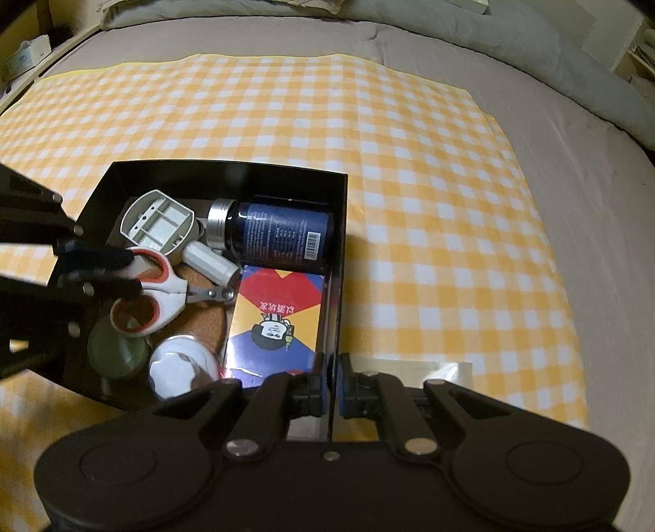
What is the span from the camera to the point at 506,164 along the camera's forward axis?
0.355 meters

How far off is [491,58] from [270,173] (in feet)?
2.792

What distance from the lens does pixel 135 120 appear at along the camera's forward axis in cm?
29.5

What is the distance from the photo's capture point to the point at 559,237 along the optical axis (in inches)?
12.45

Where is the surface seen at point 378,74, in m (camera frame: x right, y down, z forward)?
(0.073, -0.325, 0.394)

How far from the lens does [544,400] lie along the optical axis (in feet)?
0.694

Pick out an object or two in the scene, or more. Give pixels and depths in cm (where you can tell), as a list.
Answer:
- grey bedsheet (594,204)
- dark blue bottle (282,241): 18.5 cm
- black open box (229,170): 19.8 cm

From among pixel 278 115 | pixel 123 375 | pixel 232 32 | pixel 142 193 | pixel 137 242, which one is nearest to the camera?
pixel 123 375

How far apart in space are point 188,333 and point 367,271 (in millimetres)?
138

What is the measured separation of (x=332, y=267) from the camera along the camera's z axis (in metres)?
0.193

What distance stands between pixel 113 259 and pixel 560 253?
17.44 inches

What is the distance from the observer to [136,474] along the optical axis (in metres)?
0.043

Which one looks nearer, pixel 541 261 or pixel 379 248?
pixel 379 248

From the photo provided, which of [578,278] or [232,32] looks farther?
[232,32]

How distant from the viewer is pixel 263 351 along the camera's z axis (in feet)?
0.568

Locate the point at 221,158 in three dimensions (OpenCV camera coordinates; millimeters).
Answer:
(-111, -123, 273)

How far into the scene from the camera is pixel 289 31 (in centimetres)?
46.9

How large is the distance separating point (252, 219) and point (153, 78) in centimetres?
40.8
